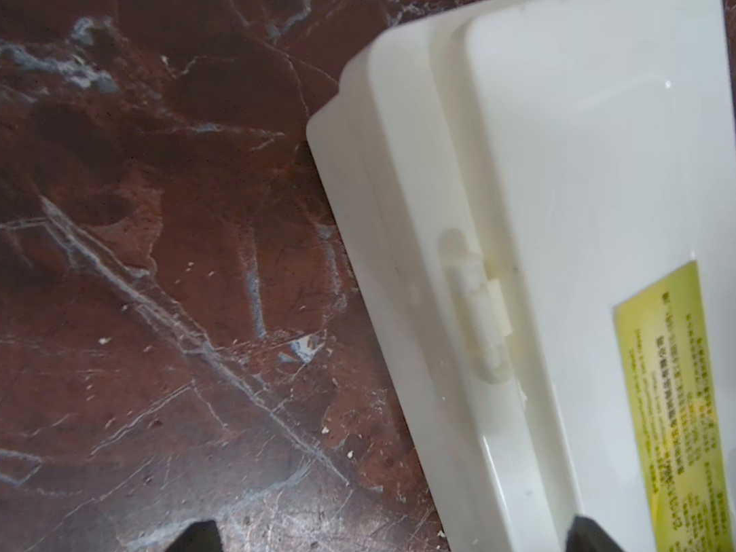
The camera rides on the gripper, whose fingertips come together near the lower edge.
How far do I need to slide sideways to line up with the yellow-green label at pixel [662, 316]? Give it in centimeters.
Right 7.2 cm

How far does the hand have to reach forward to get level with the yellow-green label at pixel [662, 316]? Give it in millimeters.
42 mm

